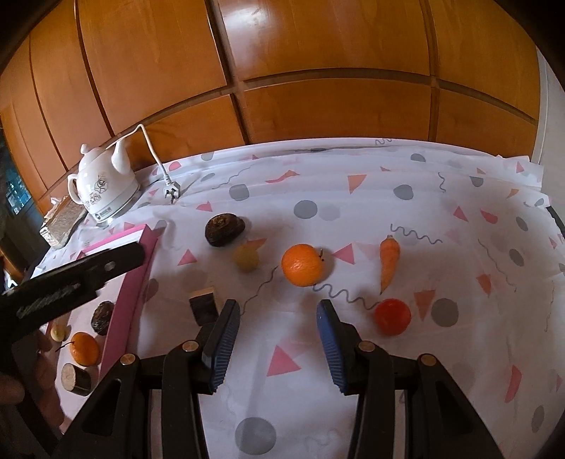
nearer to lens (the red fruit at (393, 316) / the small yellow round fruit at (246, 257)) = red fruit
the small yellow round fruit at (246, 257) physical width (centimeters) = 2.5
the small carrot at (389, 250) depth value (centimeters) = 19.0
